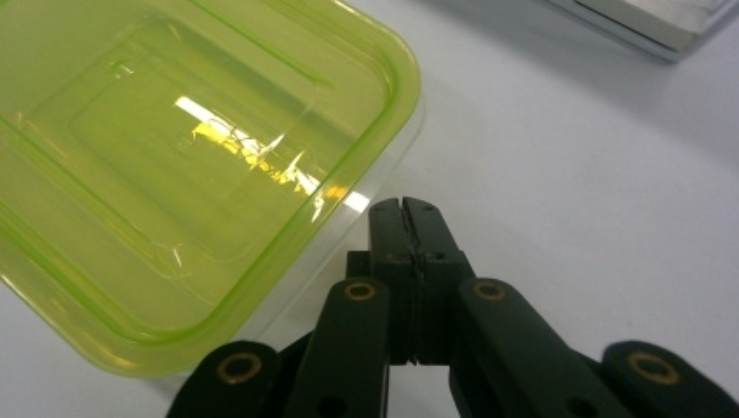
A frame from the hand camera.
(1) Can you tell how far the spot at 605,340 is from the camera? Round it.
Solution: 13 cm.
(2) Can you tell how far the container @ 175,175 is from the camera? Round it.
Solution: 14 cm.
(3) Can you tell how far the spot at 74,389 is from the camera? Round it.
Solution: 13 cm.
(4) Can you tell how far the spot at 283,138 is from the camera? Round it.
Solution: 15 cm.
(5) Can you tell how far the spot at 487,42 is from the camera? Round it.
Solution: 17 cm.
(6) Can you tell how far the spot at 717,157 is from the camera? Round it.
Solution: 16 cm.
